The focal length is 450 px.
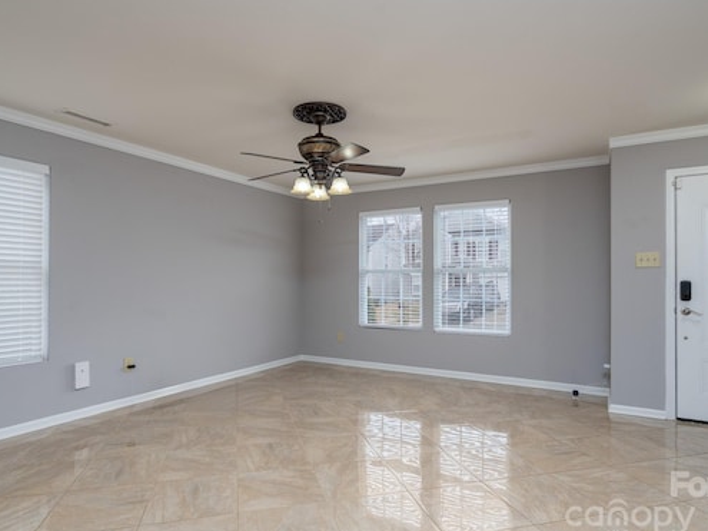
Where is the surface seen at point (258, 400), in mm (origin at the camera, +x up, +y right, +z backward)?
(-1381, -985, -4713)

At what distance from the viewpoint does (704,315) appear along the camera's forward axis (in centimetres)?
388

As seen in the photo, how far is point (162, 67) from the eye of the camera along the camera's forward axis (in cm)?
277

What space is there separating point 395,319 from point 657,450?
3343 millimetres

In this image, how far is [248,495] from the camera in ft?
8.84

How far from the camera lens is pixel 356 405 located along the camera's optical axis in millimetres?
4515

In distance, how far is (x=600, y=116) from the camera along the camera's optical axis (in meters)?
3.61

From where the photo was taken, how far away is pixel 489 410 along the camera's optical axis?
4.36 metres

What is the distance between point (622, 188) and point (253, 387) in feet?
14.4

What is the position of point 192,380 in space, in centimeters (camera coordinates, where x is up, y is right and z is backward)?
(-129, -182, -516)

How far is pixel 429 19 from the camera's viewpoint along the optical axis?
2.22 metres

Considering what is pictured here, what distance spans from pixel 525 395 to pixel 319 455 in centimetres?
262

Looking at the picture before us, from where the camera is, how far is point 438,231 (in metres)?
5.86

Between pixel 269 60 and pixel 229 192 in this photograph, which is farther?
pixel 229 192

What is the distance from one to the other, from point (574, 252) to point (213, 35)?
4.30 m

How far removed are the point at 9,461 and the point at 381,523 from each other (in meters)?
2.61

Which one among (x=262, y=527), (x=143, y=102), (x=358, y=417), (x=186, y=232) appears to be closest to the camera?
(x=262, y=527)

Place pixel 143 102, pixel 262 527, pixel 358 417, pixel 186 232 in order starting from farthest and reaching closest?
pixel 186 232
pixel 358 417
pixel 143 102
pixel 262 527

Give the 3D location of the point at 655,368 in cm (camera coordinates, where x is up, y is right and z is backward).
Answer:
(-93, 274, -408)

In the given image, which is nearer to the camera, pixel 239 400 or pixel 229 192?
pixel 239 400

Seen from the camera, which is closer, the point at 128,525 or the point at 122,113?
the point at 128,525

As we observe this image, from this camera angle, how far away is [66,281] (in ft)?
12.9

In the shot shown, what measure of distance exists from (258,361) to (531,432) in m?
3.60
